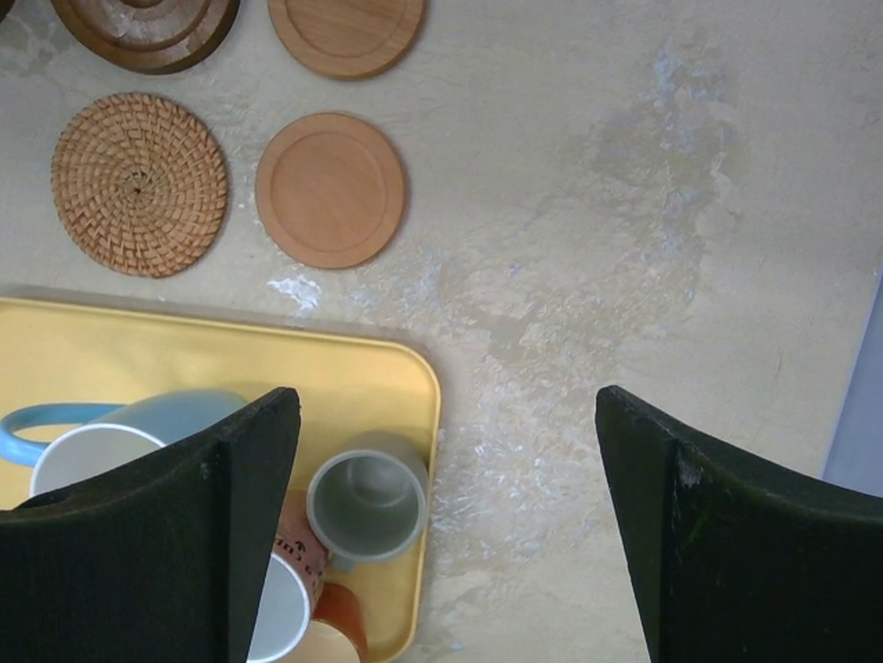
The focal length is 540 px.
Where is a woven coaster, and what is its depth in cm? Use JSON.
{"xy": [140, 171], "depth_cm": 32.2}
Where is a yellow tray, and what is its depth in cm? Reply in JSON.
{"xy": [62, 351], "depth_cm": 34.3}
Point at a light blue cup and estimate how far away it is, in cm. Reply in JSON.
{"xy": [117, 434], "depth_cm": 25.4}
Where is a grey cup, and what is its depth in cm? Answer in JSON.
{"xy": [366, 496], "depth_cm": 34.5}
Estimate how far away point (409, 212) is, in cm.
32.7
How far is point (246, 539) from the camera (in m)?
0.111
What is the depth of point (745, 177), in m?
0.319
